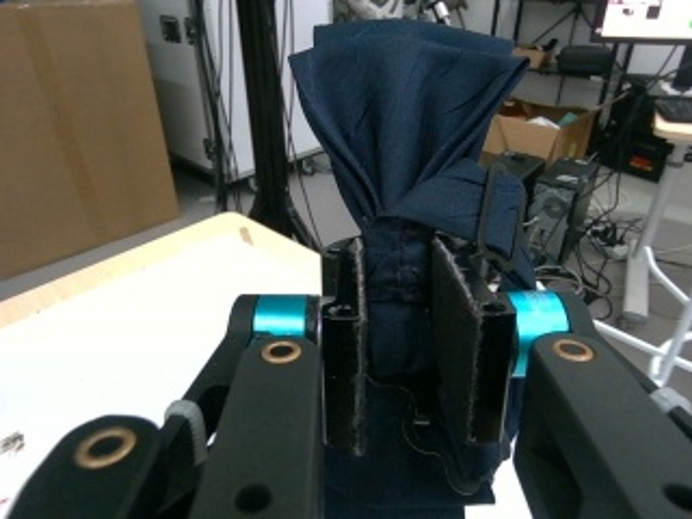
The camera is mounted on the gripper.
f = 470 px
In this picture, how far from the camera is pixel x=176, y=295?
57.2 centimetres
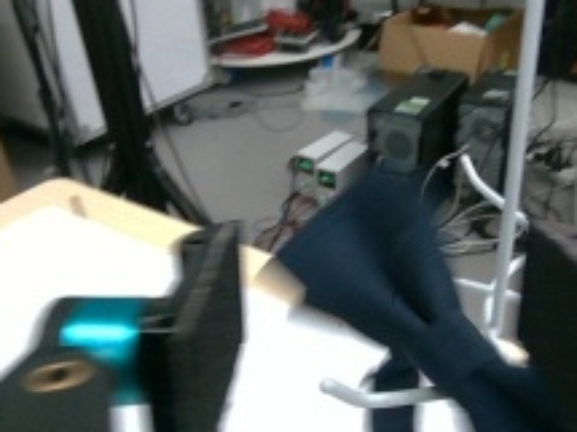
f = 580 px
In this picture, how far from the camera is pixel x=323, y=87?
273.0 centimetres
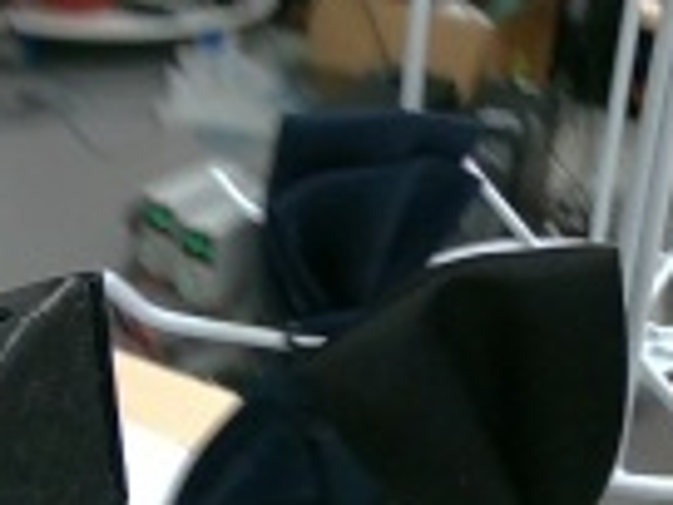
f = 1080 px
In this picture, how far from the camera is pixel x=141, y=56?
307.7 centimetres
